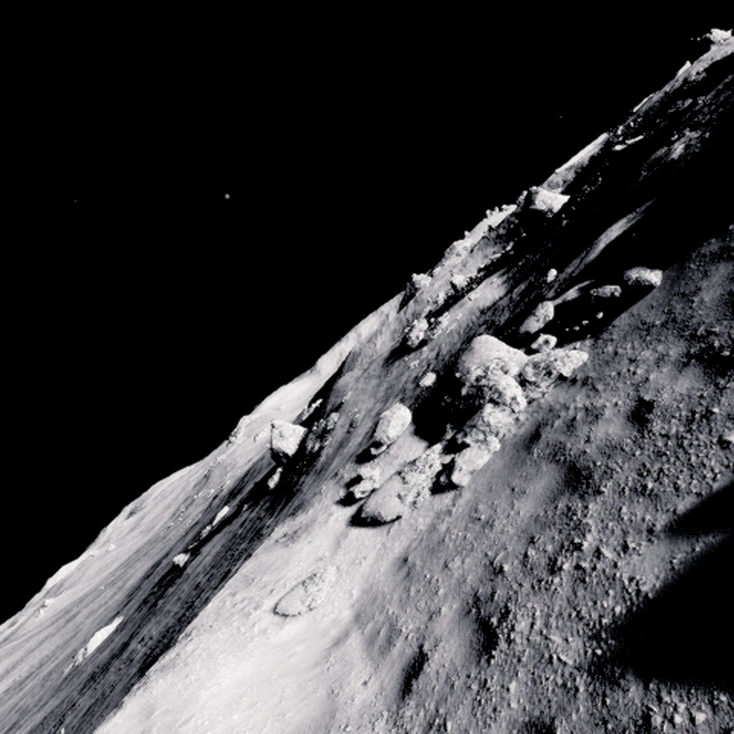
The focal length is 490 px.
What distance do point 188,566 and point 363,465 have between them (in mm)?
42805

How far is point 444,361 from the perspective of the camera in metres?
27.4

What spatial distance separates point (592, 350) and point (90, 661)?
58.3 meters

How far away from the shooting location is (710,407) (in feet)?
17.2

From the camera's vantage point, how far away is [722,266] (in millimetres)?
7313

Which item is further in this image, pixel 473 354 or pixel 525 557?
pixel 473 354

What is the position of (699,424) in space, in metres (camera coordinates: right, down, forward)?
(3.53, 0.62, 5.17)

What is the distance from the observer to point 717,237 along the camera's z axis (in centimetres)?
804

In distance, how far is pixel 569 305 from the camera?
1195 centimetres

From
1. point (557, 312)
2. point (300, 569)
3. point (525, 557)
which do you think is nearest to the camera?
point (525, 557)

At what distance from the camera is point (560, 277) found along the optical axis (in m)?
19.9

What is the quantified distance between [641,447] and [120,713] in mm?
8154

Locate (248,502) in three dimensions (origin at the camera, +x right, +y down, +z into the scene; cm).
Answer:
(-1093, 1261, 4519)

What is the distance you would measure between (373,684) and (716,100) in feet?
80.6

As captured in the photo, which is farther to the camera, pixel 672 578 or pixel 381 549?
pixel 381 549

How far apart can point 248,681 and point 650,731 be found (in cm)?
551

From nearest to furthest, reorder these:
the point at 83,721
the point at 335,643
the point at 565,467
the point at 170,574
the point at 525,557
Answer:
the point at 525,557
the point at 565,467
the point at 335,643
the point at 83,721
the point at 170,574

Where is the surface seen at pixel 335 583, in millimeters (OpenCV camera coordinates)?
(-537, 3757, 8425)

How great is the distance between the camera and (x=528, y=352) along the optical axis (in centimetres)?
1064

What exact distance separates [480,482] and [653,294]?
4.46 meters

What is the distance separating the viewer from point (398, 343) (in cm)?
3809

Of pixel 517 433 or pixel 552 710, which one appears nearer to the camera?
pixel 552 710

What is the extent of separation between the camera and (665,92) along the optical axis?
48782 mm
